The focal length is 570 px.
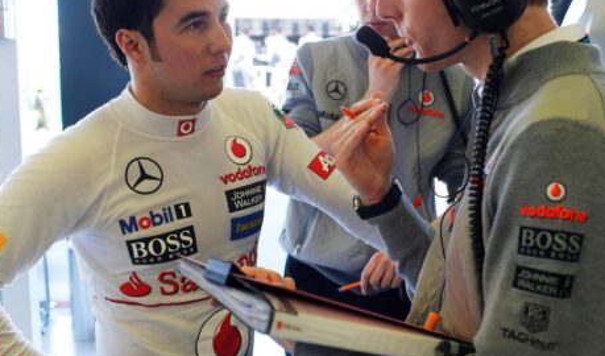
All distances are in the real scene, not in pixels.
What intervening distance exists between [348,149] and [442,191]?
822 millimetres

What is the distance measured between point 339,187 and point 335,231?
0.28 meters

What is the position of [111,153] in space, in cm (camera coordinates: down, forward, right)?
(-5, 113, -37)

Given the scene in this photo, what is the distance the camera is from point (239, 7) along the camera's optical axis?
3023mm

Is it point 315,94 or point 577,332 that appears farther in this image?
point 315,94

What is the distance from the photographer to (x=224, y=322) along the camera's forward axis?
1.22 metres

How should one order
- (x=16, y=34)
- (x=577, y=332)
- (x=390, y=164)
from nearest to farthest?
(x=577, y=332) → (x=390, y=164) → (x=16, y=34)

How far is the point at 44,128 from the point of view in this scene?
115 inches

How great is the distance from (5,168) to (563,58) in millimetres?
2183

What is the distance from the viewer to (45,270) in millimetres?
3189

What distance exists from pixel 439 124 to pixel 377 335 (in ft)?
3.23

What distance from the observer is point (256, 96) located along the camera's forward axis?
55.7 inches

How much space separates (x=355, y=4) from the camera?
5.38 ft

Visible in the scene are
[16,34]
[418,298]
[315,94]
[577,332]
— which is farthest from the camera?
[16,34]

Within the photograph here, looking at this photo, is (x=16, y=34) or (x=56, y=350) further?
(x=56, y=350)

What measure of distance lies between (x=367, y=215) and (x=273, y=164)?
388 mm

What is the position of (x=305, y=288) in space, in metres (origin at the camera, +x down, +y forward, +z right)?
(0.33, 1.75, 0.01)

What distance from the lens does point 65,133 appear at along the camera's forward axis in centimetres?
114

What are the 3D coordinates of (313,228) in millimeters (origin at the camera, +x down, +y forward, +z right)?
(144, 1625, 31)

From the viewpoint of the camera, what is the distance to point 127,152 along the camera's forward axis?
45.0 inches

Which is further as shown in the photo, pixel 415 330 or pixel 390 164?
pixel 390 164

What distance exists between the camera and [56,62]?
2604mm

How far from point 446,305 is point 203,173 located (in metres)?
0.59
